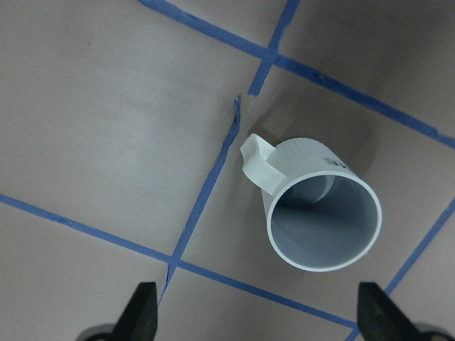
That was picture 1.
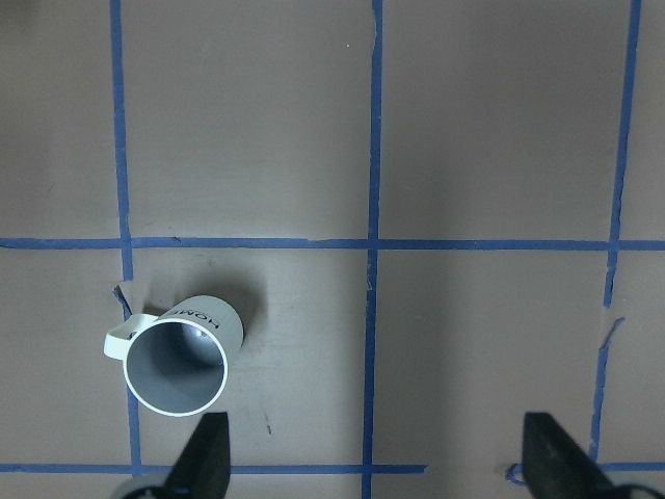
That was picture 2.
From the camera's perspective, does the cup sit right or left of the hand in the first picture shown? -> right
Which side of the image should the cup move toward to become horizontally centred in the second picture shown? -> right
